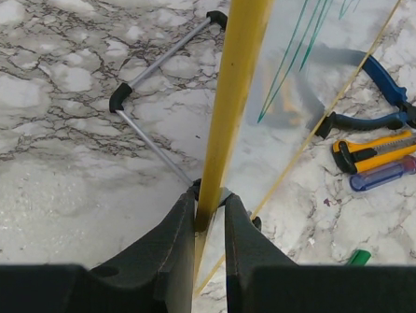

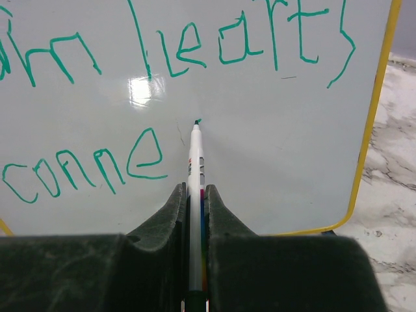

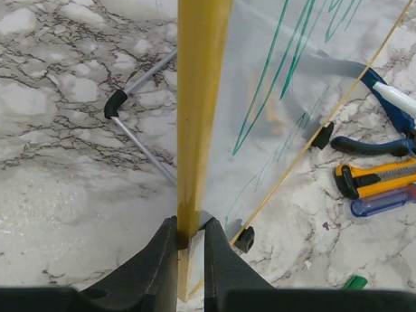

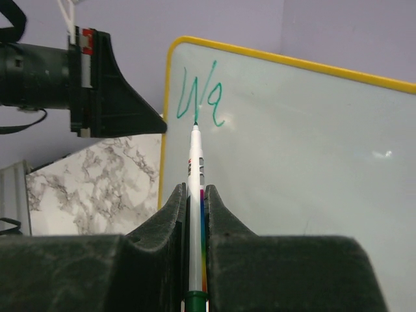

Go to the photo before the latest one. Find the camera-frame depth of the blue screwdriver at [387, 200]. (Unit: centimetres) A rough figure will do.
Around 39 cm.
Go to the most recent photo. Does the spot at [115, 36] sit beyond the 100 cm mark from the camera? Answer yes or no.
No.
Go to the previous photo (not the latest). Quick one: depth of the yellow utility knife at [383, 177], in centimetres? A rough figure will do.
Around 39 cm.
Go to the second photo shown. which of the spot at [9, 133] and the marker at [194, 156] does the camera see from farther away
The spot at [9, 133].
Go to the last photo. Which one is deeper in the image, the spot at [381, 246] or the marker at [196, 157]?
The spot at [381, 246].
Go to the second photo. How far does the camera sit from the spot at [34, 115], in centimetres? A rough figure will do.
Around 19 cm.
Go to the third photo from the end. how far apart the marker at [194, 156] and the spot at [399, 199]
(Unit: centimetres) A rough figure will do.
Around 28 cm.
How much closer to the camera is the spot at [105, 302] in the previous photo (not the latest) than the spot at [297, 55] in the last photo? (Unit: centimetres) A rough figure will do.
66 cm.
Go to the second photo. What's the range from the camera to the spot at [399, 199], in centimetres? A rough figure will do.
Around 30 cm.
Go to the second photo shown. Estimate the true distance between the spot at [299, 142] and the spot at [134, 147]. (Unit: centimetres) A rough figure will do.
Around 14 cm.
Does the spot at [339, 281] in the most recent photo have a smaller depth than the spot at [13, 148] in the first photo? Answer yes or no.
Yes.
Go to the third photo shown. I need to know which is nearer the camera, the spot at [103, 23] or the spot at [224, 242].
The spot at [224, 242].
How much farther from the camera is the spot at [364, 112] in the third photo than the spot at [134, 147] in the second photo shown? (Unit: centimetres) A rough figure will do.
22 cm.
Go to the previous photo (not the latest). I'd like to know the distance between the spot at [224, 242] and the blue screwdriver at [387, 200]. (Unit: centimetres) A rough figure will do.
Around 34 cm.
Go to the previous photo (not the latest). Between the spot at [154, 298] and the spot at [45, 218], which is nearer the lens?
The spot at [154, 298].
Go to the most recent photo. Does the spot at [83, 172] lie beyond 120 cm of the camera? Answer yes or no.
No.
